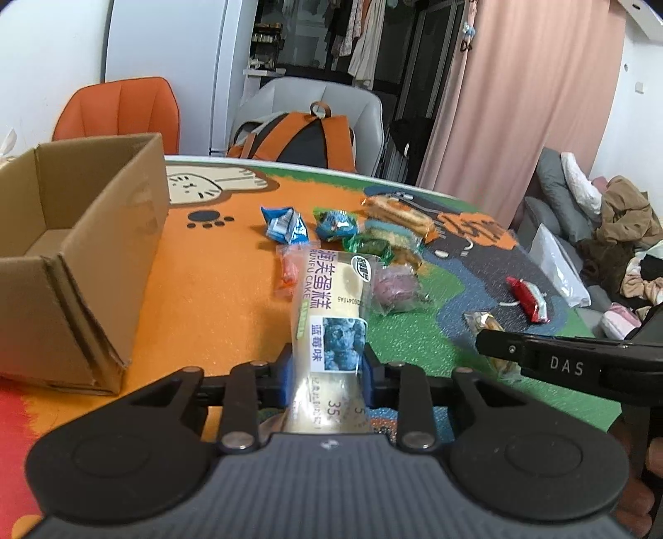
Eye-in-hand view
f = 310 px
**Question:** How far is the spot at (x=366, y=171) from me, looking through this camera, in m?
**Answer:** 0.793 m from the camera.

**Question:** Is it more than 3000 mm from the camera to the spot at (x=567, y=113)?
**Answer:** No

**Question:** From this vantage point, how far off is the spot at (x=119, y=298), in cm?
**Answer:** It's roughly 13.7 cm from the lens.

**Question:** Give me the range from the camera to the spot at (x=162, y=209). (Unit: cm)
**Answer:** Its depth is about 24.2 cm.

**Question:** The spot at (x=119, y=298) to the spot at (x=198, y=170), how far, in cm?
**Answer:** My estimate is 35.5 cm.

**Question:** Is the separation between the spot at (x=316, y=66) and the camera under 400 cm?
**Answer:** Yes

